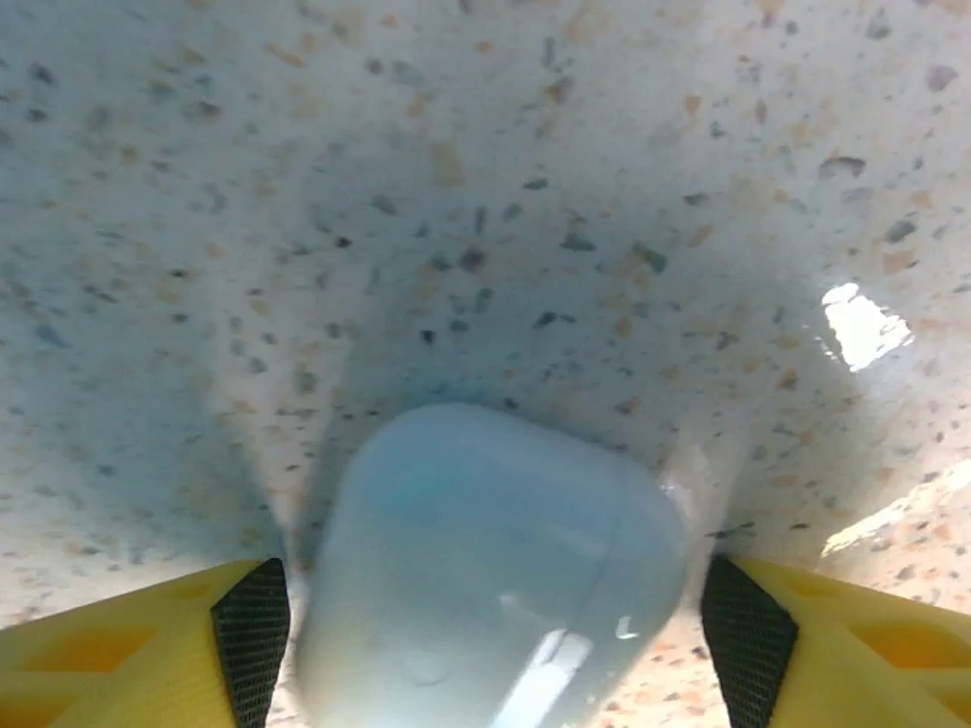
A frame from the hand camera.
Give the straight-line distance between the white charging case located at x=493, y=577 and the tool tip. 18 millimeters
